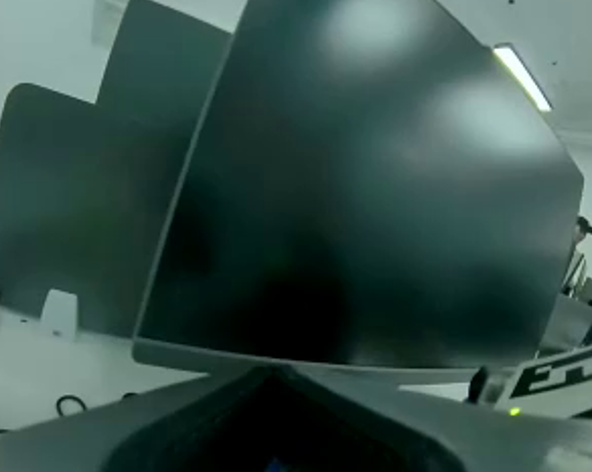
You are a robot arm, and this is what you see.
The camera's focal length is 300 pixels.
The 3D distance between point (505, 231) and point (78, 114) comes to 18 inches.
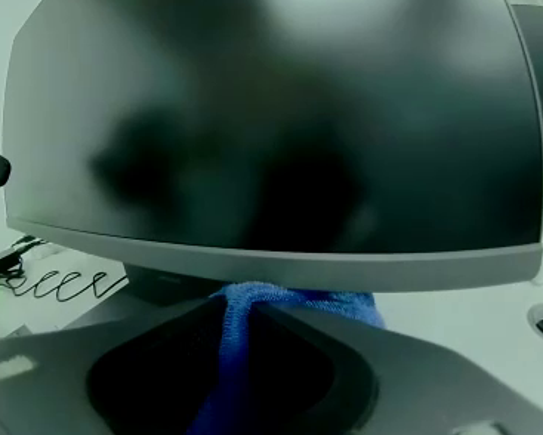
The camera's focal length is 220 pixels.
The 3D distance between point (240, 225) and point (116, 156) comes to 4 inches.
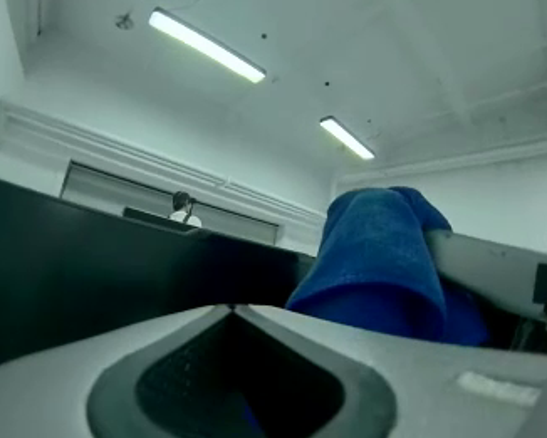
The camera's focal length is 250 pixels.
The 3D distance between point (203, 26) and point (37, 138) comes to 91 inches.
